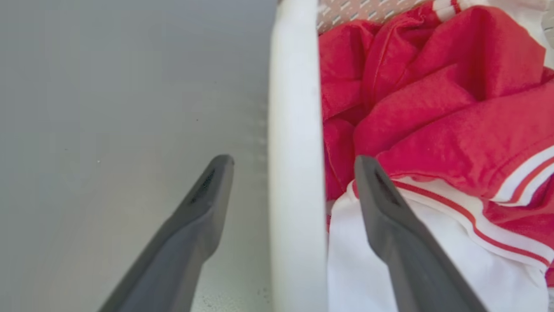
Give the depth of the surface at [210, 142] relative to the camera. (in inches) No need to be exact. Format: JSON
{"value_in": 9}
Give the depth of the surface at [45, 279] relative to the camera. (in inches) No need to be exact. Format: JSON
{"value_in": 8}
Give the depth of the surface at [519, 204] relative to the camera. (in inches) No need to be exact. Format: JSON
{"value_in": 6}
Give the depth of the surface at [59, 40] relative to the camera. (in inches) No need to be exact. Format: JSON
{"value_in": 8}
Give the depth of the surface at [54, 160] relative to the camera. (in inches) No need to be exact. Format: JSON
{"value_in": 8}
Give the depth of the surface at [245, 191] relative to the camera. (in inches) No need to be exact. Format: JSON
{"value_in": 9}
